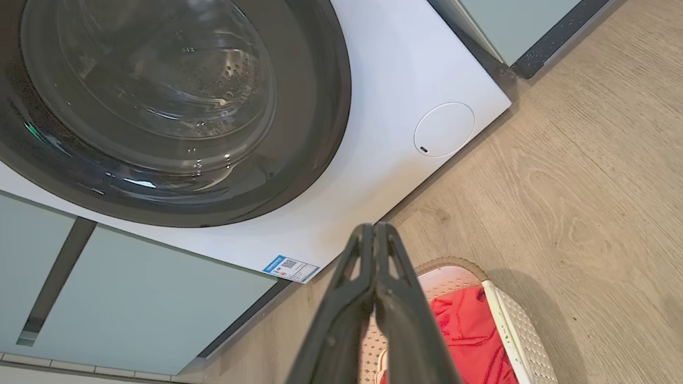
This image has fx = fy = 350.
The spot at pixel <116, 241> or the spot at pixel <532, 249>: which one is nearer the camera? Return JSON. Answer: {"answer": "spot at pixel <532, 249>"}
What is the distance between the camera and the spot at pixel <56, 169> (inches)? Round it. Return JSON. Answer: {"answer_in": 20}
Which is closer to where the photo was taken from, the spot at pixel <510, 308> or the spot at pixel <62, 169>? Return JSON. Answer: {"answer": "spot at pixel <510, 308>"}
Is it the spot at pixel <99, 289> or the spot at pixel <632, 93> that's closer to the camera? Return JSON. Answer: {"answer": "spot at pixel <632, 93>"}
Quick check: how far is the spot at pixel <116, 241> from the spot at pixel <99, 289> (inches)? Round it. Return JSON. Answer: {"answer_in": 7}
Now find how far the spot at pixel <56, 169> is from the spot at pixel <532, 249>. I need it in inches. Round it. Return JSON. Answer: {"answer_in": 27}
